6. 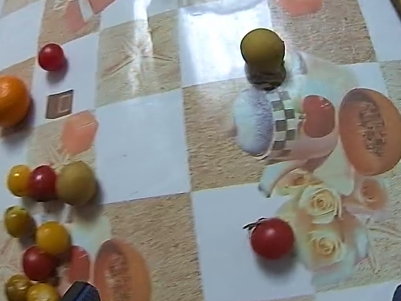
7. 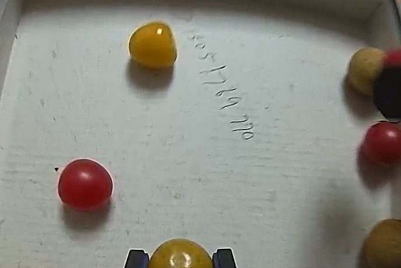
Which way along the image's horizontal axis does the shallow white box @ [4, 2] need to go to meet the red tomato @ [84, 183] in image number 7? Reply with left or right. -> right
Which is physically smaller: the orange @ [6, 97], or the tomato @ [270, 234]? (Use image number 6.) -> tomato
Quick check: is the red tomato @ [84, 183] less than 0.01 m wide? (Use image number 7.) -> no
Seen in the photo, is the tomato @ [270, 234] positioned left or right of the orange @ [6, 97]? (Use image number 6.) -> right
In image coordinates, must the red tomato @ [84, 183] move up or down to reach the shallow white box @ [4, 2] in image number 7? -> up
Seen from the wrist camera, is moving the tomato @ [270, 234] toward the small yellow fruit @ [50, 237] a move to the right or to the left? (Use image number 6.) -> left
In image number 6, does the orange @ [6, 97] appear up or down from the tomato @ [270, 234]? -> up
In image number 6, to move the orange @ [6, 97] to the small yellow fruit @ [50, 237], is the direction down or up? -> down
